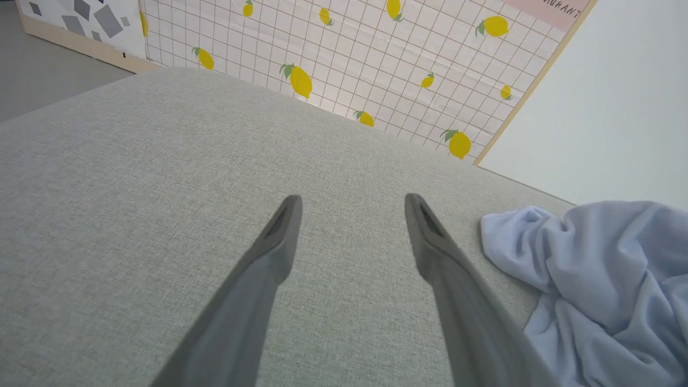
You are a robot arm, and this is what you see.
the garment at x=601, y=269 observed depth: 0.184 m.
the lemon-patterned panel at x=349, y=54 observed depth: 0.809 m.
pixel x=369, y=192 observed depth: 0.262 m.
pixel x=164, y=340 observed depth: 0.129 m.
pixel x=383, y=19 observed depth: 0.739 m.
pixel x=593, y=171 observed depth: 1.059 m.
